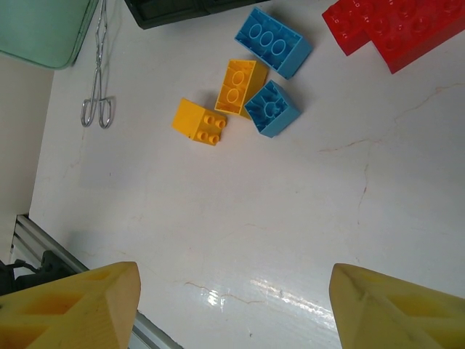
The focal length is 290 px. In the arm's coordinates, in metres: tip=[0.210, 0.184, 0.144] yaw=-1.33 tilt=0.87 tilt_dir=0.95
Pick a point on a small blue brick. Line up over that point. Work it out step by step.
Small blue brick: at (283, 49)
Where the gripper would land: (353, 246)
Error right in the picture ≈ -0.038 m
Error up in the picture ≈ 0.151 m
Picture right, in the arm's axes = (cos(yaw), sin(yaw)) = (cos(-1.33), sin(-1.33)) = (0.238, -0.971)
Picture up, in the arm's axes = (-sin(yaw), cos(yaw)) = (0.971, 0.238)
Move = error right × picture right + error up × picture up = -0.038 × (0.238, -0.971) + 0.151 × (0.971, 0.238) = (0.138, 0.073) m
Target = tip + move = (0.210, 0.184) + (0.138, 0.073) = (0.348, 0.257) m
Length of the move = √(0.138² + 0.073²) = 0.156 m
Already lined up (within 0.02 m)? 0.156 ≥ 0.02, so no
